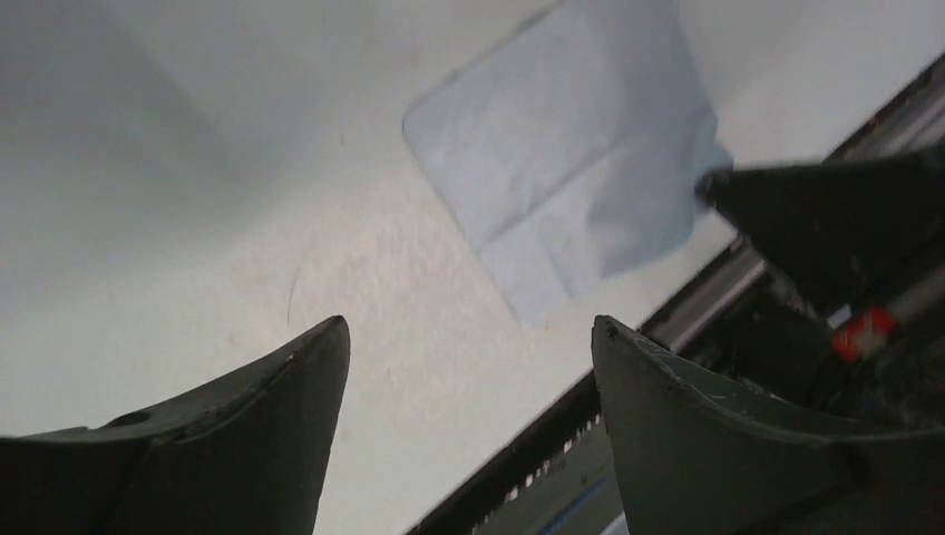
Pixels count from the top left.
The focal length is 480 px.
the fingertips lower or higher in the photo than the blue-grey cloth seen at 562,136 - lower
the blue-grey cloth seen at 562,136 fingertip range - 12 cm
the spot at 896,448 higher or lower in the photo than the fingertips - lower
